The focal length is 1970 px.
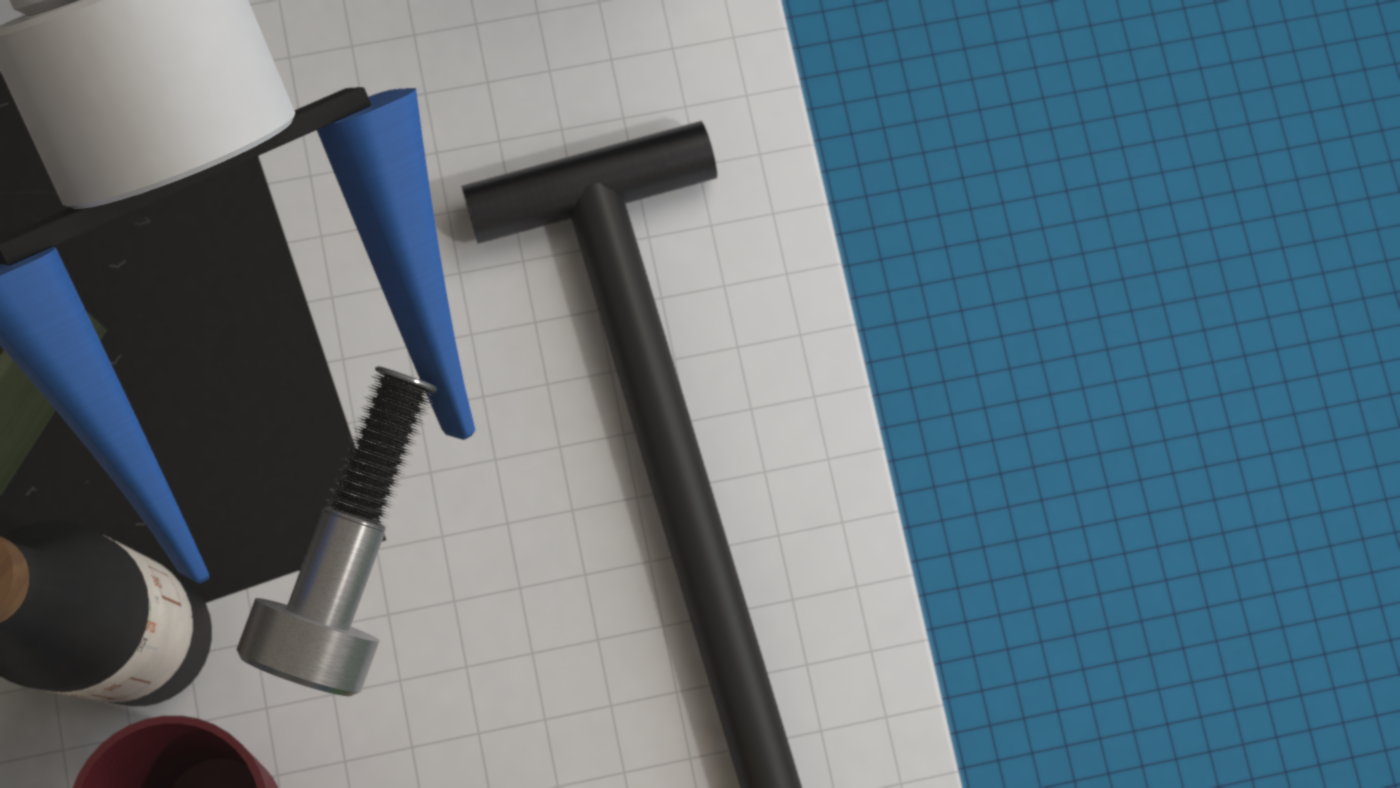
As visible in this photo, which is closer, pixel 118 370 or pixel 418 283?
pixel 418 283

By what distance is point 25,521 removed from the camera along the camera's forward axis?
844 mm

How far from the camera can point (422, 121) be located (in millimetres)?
887

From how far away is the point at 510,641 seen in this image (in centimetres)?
84.2

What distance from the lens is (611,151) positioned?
2.830ft

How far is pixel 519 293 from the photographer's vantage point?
0.873 meters

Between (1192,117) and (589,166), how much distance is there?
3.581ft

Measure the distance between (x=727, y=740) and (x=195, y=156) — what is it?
40.3 centimetres

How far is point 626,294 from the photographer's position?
84.9 centimetres

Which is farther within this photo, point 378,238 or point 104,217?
point 378,238

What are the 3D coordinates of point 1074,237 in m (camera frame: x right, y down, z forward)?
(0.340, -0.142, 1.787)

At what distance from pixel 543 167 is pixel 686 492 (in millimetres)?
157

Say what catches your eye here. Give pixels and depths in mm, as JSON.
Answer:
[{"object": "bolt", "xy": [340, 557], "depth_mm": 565}]

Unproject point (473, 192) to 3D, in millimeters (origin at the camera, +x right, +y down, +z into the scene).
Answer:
(-98, -88, 855)

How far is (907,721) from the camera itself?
2.762ft

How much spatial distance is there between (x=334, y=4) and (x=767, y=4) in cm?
19.8

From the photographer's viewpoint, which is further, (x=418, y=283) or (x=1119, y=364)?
(x=1119, y=364)

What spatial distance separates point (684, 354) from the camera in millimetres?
870
